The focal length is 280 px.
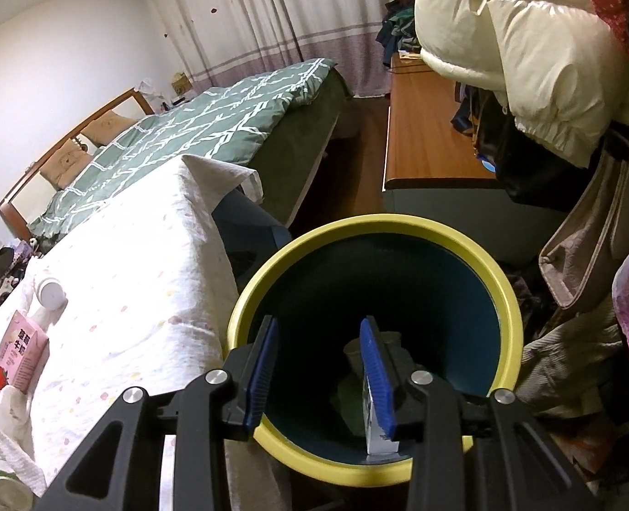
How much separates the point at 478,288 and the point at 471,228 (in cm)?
37.5

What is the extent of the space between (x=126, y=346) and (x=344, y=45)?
2.794m

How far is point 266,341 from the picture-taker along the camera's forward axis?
102mm

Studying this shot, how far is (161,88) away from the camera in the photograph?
2506 mm

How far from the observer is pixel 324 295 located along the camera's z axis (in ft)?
0.970

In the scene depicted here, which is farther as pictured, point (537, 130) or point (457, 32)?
point (457, 32)

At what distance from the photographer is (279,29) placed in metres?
2.056

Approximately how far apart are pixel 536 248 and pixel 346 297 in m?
0.505

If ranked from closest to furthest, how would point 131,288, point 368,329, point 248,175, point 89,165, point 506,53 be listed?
point 368,329
point 506,53
point 131,288
point 248,175
point 89,165

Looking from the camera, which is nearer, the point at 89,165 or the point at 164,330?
the point at 164,330

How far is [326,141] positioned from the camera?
1444 mm

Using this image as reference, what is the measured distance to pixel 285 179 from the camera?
3.425 ft

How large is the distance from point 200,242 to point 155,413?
8.53 inches

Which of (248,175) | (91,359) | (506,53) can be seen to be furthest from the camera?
(248,175)

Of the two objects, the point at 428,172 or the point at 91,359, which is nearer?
the point at 91,359

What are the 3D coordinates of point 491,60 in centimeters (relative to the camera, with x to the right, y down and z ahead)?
(16.3, -18.2, 17.5)

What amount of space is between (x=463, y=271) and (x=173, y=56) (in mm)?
3649

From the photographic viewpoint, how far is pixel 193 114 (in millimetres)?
1581

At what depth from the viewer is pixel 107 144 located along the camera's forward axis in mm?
1836

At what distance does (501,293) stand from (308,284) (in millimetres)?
182

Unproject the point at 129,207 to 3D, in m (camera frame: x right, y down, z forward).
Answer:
(-0.257, -0.066, 0.326)

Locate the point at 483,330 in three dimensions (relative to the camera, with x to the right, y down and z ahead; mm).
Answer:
(141, 63, 200)

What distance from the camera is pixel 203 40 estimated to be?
219.8 cm
